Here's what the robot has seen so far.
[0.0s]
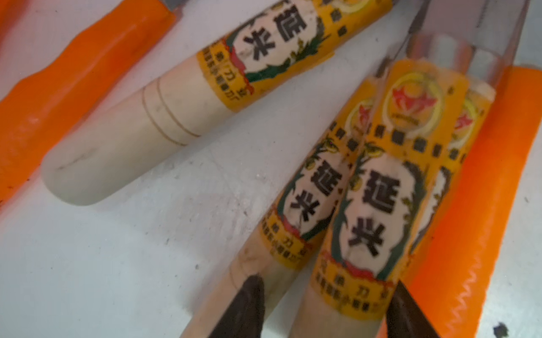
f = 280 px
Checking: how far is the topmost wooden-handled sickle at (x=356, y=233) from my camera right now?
About 7.6 centimetres.
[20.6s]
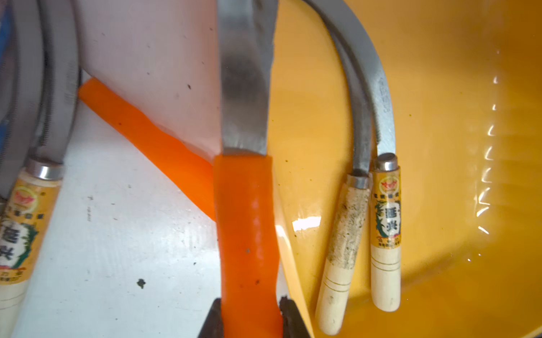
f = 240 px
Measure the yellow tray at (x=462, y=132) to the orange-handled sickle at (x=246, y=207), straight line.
It comes to 24.2 centimetres.
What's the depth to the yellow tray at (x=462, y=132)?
Maybe 23.2 centimetres.
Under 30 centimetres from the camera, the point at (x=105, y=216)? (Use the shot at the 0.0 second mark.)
yes
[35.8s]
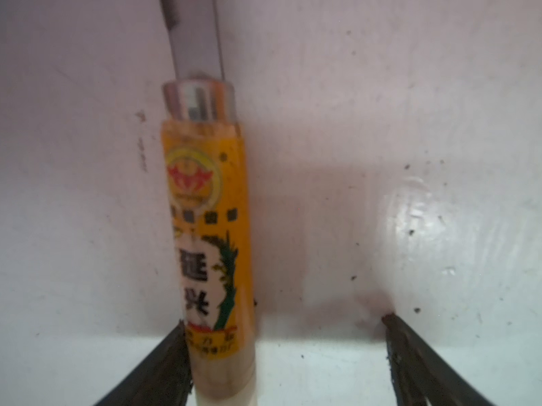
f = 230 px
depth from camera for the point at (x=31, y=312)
About 10.7 centimetres from the camera.
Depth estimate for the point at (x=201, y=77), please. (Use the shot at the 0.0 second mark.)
9.2 centimetres, roughly.
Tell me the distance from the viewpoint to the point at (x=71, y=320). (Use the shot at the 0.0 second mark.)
Somewhere near 15.5 centimetres.
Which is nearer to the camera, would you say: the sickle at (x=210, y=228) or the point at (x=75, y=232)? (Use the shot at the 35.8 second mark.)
The sickle at (x=210, y=228) is in front.
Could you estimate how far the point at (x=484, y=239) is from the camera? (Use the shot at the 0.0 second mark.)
Roughly 8.7 centimetres.
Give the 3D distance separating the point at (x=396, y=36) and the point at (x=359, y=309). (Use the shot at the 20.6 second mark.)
They're about 22.5 centimetres apart.
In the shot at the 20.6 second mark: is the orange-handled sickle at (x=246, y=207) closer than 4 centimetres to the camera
no
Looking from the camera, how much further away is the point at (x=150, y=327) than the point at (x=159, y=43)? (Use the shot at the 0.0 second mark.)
Estimated 3.0 centimetres.
